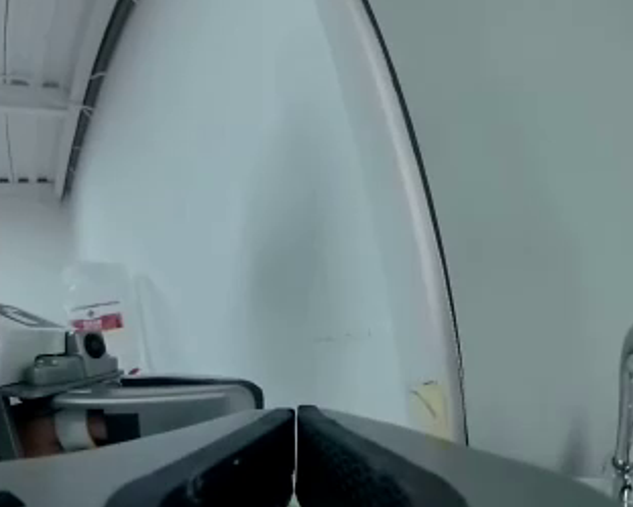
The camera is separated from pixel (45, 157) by 2.464 m.
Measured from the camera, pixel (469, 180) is 0.455 m away.
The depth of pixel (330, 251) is 0.450 m.
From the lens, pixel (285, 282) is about 0.518 m away.
